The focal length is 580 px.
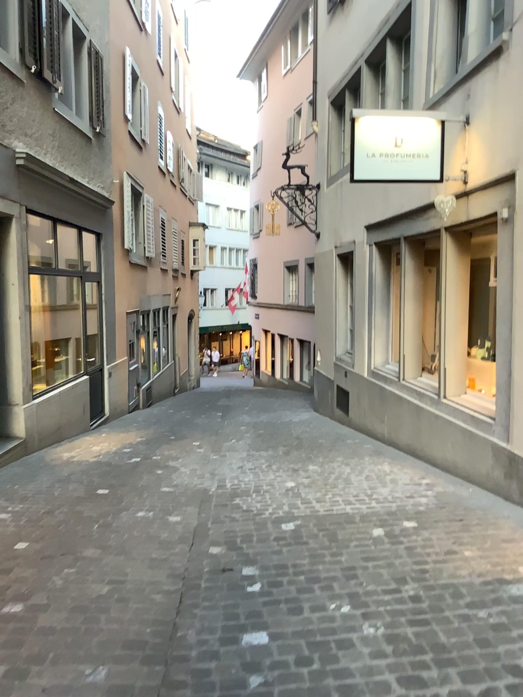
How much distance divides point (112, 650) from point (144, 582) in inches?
26.2

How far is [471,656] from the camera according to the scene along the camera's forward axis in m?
2.29

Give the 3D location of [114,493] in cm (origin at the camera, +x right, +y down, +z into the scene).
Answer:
(-120, 125, 475)

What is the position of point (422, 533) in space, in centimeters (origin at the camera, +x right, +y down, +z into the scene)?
(104, 125, 372)

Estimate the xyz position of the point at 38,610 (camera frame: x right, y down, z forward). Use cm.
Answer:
(-104, 126, 270)

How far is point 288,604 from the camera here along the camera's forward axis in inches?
110

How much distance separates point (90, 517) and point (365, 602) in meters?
2.15

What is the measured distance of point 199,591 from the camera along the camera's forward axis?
297 cm

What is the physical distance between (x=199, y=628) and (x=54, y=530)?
1.61m

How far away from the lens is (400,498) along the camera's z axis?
4.56 m

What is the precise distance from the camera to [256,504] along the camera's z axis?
4.50 meters

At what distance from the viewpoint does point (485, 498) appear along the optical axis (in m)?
4.48

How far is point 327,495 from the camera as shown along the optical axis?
4.68 meters

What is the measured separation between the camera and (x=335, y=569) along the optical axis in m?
3.20

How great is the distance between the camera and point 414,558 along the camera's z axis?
10.9ft
